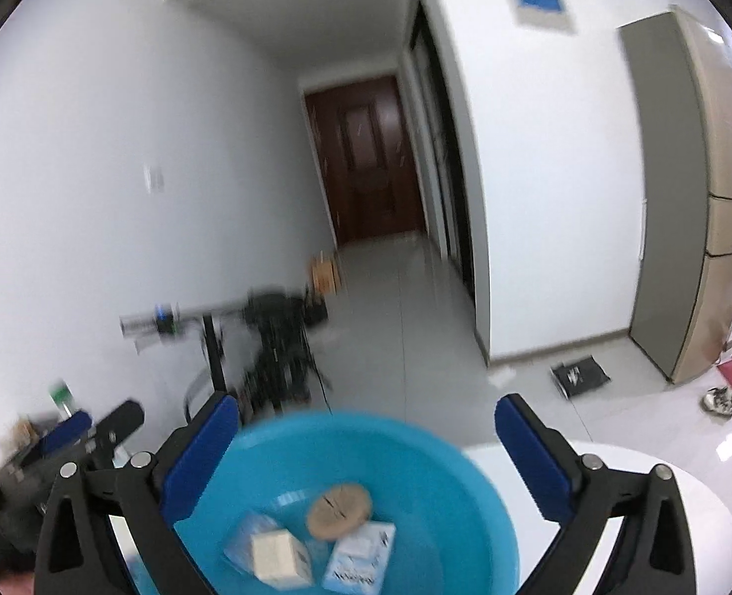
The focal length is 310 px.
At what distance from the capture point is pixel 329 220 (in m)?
3.867

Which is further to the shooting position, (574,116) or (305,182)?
(305,182)

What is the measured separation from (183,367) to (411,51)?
3.038 meters

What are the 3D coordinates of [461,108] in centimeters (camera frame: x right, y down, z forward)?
(42.0, -83.8, 111.8)

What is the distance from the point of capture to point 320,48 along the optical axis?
2.393m

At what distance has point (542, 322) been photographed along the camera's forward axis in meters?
1.386

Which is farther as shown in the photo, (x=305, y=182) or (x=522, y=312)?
(x=305, y=182)

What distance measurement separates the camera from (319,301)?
7.457 ft

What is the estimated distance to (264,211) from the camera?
2.025 m

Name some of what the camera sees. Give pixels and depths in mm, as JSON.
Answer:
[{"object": "round cork coaster", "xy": [339, 510], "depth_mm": 273}, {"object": "small white box", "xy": [281, 556], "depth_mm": 207}, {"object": "blue plastic basin", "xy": [445, 476], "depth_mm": 236}, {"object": "white-and-blue packet", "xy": [361, 558], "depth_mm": 219}]

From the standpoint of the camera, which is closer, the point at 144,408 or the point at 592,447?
the point at 592,447

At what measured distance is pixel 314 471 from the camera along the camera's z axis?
0.319m

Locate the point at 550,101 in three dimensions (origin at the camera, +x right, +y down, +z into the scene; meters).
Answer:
(0.779, -0.836, 0.917)

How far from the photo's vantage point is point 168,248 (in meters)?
1.044

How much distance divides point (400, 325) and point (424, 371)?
53.1 cm

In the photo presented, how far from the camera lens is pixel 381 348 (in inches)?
74.12

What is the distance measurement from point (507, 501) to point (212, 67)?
88.78 inches

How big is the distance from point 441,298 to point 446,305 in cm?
13.3
